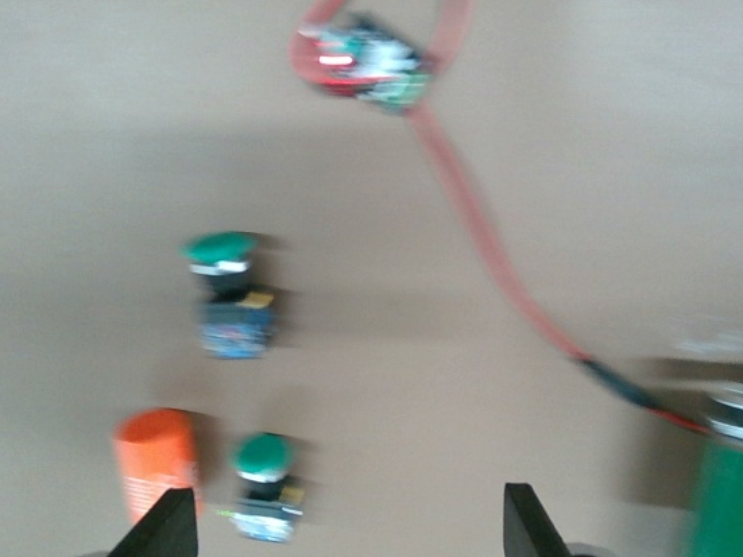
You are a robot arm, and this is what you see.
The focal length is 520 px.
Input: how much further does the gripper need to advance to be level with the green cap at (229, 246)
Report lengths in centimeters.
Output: 16.1
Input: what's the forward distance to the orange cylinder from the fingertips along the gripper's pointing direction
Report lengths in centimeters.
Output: 19.5
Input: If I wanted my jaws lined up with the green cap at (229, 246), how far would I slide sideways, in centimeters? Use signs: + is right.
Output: -8.5
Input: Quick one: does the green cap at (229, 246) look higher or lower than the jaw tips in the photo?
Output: higher
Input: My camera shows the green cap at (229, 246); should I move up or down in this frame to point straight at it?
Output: up
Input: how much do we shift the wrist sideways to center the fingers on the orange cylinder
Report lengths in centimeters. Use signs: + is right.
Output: -15.1
